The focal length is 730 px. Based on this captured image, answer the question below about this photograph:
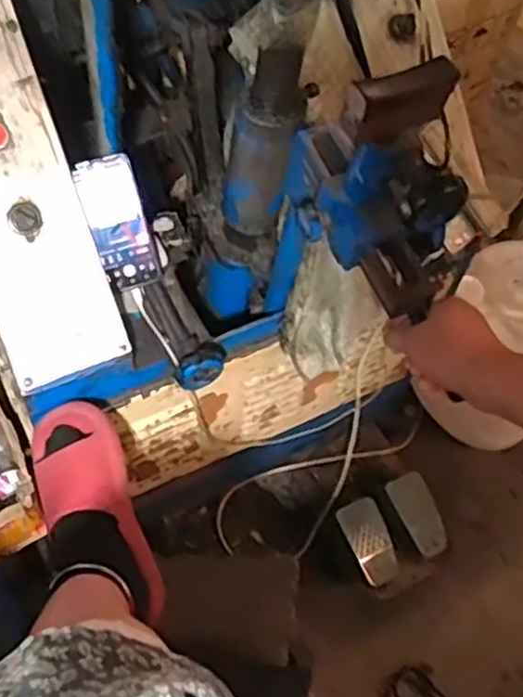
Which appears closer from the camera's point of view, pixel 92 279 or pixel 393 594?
pixel 92 279

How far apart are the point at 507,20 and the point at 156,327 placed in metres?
0.833

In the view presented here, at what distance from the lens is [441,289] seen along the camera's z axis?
1070mm

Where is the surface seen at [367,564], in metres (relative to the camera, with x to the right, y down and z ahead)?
(0.182, 0.369, 1.289)

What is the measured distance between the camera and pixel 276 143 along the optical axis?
754mm

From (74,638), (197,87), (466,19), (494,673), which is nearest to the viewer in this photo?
(74,638)

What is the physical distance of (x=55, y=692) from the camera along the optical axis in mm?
417

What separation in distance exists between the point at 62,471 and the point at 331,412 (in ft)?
1.842

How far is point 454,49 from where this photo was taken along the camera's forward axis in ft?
3.985

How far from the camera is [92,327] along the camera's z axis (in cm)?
81.3

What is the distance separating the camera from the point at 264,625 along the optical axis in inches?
44.24

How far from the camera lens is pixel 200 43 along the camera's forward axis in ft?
2.795

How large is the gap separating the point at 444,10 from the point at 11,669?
3.713 ft

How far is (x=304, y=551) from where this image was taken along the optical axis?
138.7cm

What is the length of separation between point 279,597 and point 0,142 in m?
0.776

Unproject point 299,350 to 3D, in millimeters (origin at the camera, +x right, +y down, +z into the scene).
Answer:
(49, 2, 934)

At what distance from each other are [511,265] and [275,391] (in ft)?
1.901

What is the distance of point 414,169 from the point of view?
23.36 inches

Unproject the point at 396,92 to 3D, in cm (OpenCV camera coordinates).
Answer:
(9.6, -18.2, 51.0)

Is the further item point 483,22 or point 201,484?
point 201,484

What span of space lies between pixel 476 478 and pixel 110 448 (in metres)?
0.930

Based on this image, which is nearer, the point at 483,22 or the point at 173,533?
the point at 483,22

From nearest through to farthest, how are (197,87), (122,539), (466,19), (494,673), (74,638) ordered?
(74,638) < (122,539) < (197,87) < (466,19) < (494,673)
